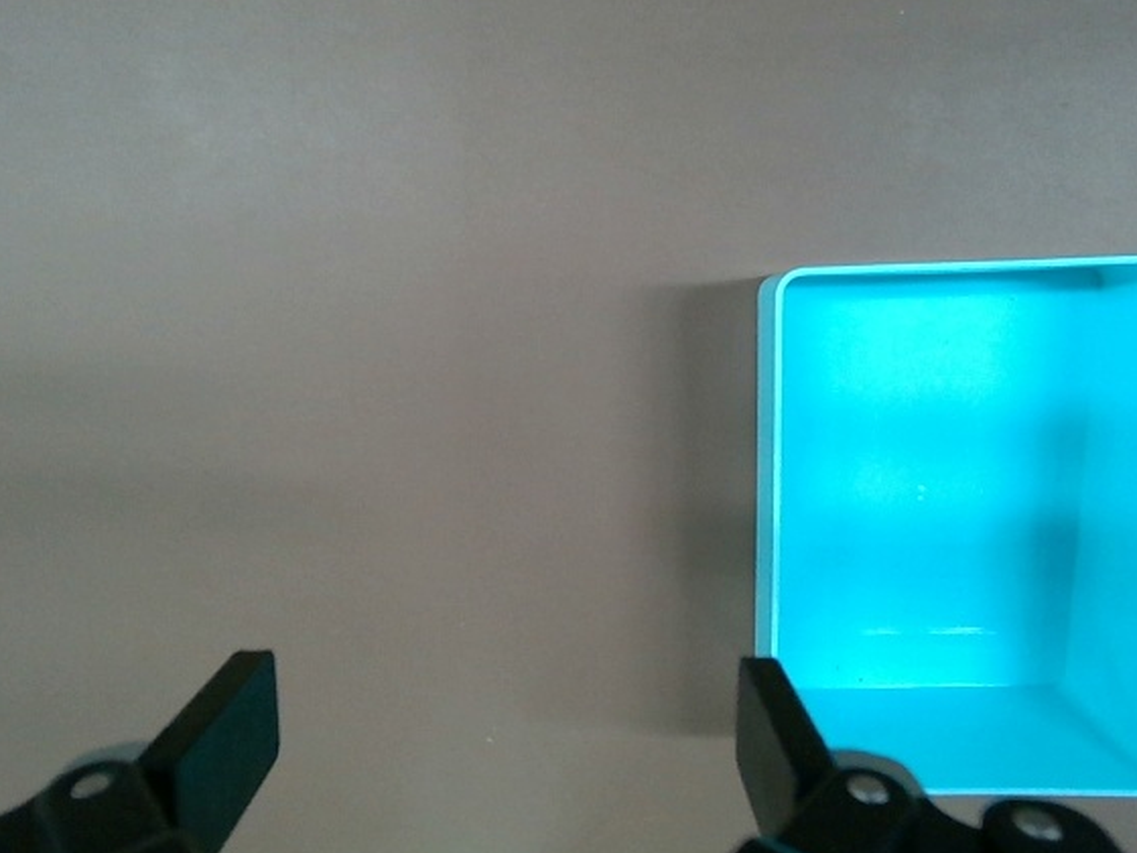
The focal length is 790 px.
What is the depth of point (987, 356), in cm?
52.0
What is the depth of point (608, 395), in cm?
53.9
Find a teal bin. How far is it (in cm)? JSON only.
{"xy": [983, 474], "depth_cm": 53.4}
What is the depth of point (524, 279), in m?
0.527
